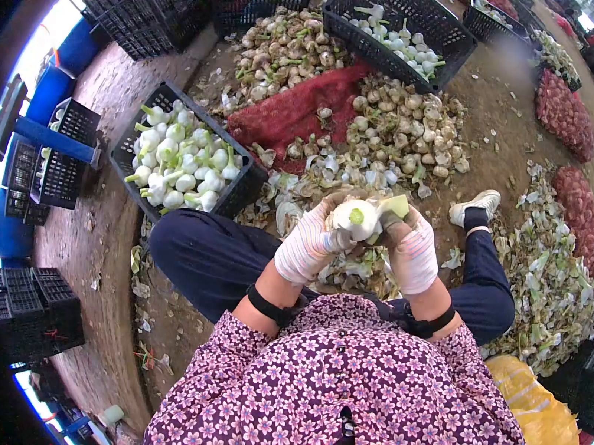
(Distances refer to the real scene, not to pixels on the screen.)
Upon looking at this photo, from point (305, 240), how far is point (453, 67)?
0.761 meters

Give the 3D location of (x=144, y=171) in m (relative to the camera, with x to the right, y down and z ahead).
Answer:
(-0.434, -0.138, 0.529)

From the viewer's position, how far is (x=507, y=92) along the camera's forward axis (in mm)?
654

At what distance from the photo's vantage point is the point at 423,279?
0.876ft

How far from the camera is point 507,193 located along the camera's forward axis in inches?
24.61

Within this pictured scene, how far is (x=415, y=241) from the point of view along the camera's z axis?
0.267 metres

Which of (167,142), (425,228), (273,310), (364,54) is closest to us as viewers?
(425,228)

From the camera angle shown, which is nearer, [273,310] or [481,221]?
[273,310]

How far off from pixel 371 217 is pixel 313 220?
0.261 feet

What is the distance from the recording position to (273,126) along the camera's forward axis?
0.697 meters

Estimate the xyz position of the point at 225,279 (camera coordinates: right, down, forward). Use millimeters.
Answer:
(-122, 96, 369)

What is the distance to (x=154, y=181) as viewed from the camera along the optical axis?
0.491 m

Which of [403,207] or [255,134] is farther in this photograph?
[255,134]

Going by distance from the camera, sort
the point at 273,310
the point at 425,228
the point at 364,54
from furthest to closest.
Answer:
the point at 364,54
the point at 273,310
the point at 425,228

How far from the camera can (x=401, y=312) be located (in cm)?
33.2

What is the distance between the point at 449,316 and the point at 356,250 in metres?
0.183

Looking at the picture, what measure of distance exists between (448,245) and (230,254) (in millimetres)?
694

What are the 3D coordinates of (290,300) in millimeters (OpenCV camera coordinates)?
(-12, 119, 337)

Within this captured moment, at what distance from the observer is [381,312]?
1.186 ft

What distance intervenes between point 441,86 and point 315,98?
16.31 inches

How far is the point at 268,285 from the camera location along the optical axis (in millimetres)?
320

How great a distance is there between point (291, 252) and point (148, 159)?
536 mm
